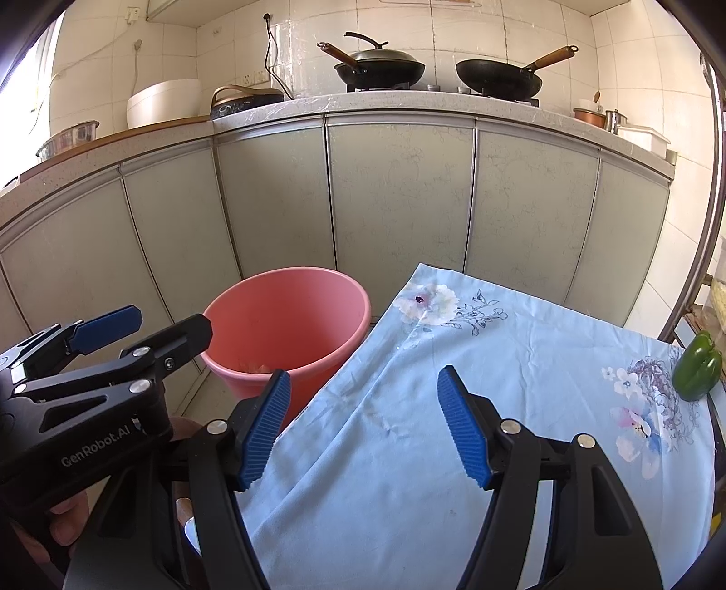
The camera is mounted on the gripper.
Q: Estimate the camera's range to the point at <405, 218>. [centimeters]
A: 75.3 centimeters.
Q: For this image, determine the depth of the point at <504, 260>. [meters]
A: 0.759 meters.
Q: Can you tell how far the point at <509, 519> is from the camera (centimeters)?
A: 4.1 centimeters.
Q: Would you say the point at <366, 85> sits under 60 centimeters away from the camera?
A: No.
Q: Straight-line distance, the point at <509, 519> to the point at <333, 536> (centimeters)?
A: 15.8 centimeters.
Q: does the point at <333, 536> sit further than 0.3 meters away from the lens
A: No.
